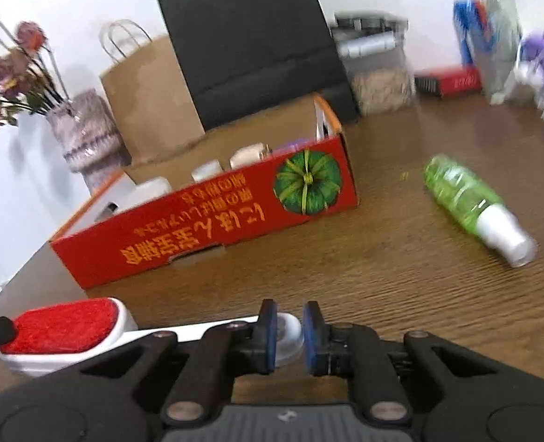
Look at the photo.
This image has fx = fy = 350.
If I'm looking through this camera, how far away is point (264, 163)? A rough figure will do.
28 cm or so.
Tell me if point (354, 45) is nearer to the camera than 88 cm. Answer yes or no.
yes
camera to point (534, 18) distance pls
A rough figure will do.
Its depth is about 45 cm.
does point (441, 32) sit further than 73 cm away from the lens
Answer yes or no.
no
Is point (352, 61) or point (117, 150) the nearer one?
Closer: point (352, 61)
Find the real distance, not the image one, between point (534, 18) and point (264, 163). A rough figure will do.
I get 66 cm.
